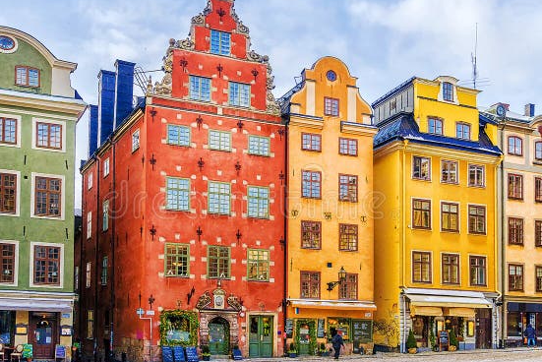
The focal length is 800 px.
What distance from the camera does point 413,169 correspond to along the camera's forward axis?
155 ft

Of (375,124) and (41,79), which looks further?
(375,124)

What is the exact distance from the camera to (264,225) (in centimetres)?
4257

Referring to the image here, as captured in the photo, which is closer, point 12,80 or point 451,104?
point 12,80

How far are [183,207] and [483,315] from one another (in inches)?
783

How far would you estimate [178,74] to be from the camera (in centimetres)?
4125

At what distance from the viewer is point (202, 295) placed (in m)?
40.2

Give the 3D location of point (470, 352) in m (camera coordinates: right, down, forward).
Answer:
(10.99, 9.45, 44.43)

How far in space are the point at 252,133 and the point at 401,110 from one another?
38.1 ft

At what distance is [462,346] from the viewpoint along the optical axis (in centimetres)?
4680

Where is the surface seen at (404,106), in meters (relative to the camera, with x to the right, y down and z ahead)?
(8.21, -4.56, 49.69)

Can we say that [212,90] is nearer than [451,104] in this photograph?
Yes

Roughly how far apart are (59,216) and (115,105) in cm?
1212

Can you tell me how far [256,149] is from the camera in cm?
4292

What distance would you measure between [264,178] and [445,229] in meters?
12.1

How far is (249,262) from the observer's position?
41874 millimetres

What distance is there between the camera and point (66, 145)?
3956cm

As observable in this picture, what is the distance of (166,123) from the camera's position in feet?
133

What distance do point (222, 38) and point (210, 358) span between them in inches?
652

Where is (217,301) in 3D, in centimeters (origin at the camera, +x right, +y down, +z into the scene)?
(-269, 609, 4053)

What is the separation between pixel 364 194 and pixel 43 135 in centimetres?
1791
